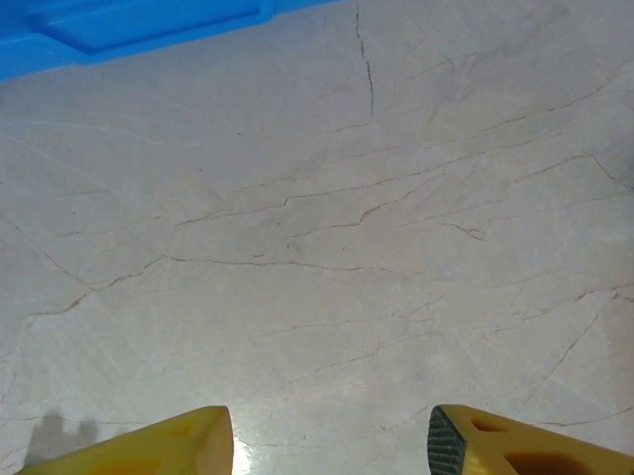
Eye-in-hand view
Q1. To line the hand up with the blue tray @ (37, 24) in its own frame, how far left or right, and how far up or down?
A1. left: 90 mm and up: 76 mm

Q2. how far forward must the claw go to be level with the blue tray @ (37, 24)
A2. 88 mm

